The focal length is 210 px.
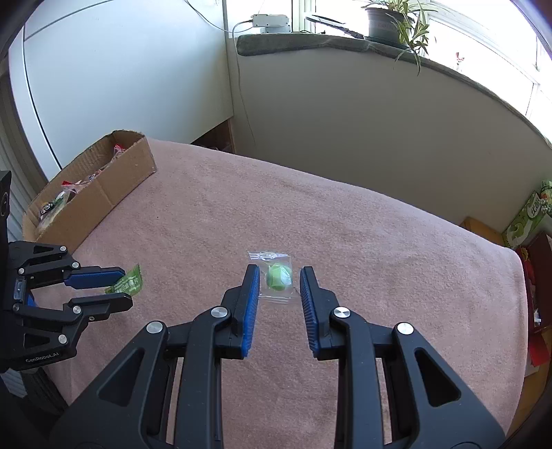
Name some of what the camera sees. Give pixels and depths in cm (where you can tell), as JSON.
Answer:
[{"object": "open cardboard box", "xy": [114, 186], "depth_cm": 23.3}, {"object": "clear-wrapped green candy", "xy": [278, 276]}]

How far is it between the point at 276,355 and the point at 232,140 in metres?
0.838

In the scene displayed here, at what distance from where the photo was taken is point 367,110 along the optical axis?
504 mm

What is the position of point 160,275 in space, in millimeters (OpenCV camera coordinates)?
(-114, 57, 181)

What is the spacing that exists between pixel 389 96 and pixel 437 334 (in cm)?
56.1

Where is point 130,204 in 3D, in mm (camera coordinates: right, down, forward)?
(-206, -18, 249)

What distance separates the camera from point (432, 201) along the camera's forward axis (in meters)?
0.572

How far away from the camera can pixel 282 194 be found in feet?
0.817

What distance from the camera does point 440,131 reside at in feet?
1.396

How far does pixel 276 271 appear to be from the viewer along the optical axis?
11.8 centimetres

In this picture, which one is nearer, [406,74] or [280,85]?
[406,74]

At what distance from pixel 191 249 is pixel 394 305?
0.199 metres

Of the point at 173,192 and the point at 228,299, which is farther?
the point at 173,192

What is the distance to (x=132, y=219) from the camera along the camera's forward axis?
0.757 ft

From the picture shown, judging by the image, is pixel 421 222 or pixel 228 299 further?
pixel 421 222

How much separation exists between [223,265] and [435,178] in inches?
26.00

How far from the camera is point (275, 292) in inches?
4.51

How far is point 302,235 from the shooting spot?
209 millimetres
